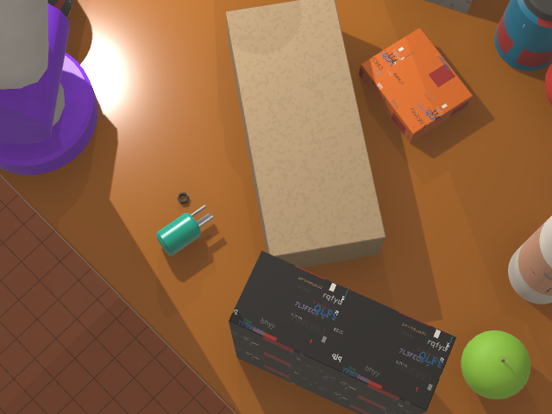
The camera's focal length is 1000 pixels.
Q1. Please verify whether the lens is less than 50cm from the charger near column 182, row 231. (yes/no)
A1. No

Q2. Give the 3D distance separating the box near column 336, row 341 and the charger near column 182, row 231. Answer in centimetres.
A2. 25

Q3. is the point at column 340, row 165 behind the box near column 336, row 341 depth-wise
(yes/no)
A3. Yes

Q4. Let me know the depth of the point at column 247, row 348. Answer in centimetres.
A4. 83

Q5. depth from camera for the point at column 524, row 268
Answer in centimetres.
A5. 89

